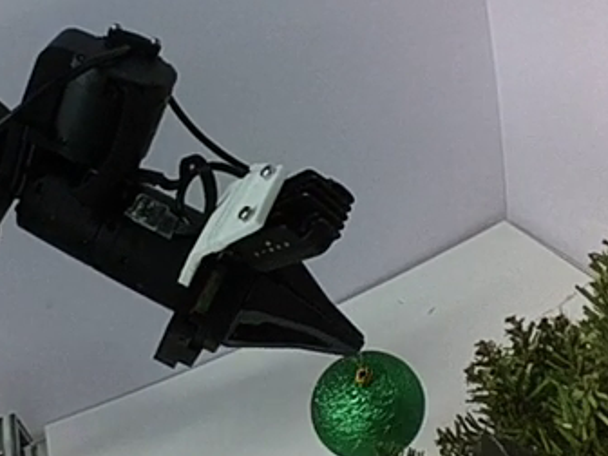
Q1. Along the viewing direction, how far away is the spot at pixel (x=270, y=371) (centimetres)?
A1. 75.2 centimeters

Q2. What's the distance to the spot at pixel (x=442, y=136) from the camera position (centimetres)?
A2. 79.6 centimeters

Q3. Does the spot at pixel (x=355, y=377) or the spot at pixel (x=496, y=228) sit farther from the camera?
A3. the spot at pixel (x=496, y=228)

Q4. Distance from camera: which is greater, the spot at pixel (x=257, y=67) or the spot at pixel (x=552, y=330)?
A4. the spot at pixel (x=257, y=67)

